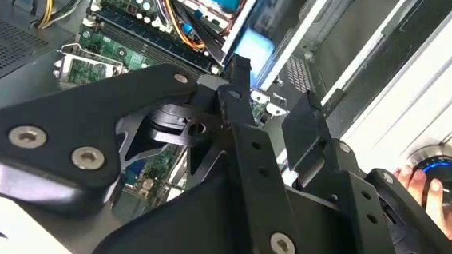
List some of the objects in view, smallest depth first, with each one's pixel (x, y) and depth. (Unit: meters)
- green motherboard: [97, 46], 0.364 m
- green motherboard: [157, 168], 0.459 m

